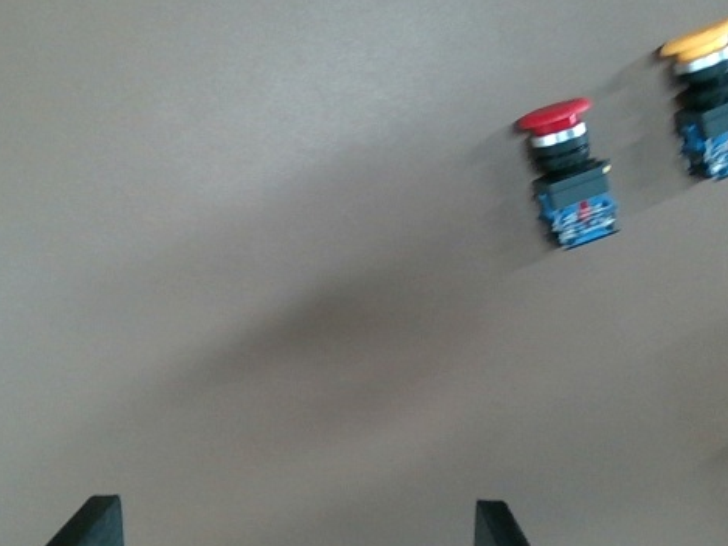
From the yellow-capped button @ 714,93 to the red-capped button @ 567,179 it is 9.1 cm.
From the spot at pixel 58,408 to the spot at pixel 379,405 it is 21.0 cm.
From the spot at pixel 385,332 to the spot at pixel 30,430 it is 24.3 cm.
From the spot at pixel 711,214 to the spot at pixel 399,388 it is 21.9 cm.
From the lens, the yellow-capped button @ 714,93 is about 33.4 cm away.
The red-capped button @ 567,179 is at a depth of 33.5 cm.
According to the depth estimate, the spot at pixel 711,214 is 37.2 cm from the camera.
